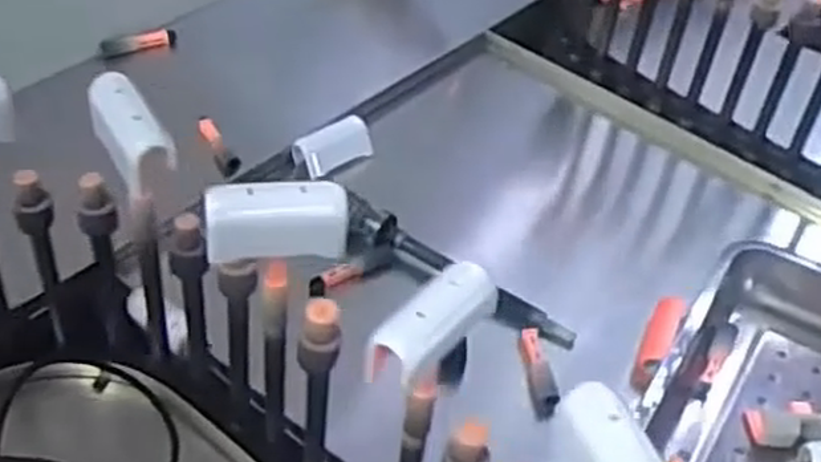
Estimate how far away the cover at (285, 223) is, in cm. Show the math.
Opposite edges: (203, 223), (348, 219)
Physical size ≈ 8.2 cm
Size in pixels = √((348 − 203)² + (223 − 219)²) = 145 px
Focal length ≈ 980 px
Depth = focal length × physical size ÷ size in pixels = 980 × 8.2 ÷ 145 = 55.4 cm
